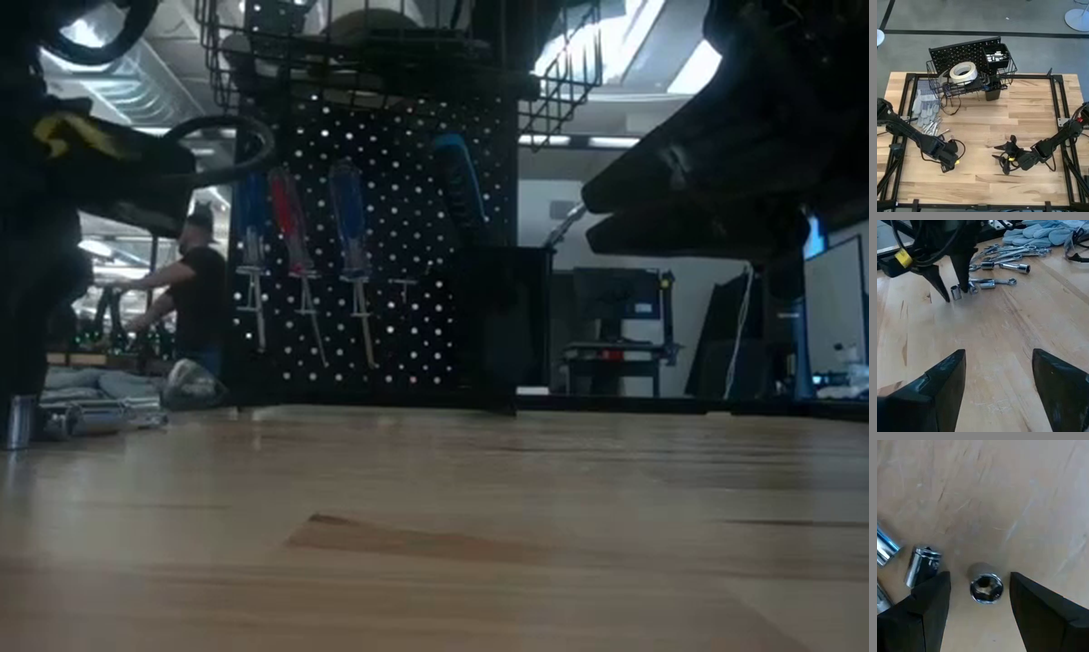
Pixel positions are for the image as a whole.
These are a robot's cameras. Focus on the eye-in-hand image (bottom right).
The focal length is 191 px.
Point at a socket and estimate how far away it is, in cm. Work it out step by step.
Pixel: (985, 586)
Edge pixels: (970, 588), (1003, 588)
Apparent size = 1003 - 970 = 33 px
True size: about 1.7 cm
Distance = focal length * true size / apparent size = 191 * 1.7 / 33 = 9.8 cm
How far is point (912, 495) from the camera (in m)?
0.098
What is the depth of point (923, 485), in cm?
9.7
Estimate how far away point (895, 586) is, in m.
0.107
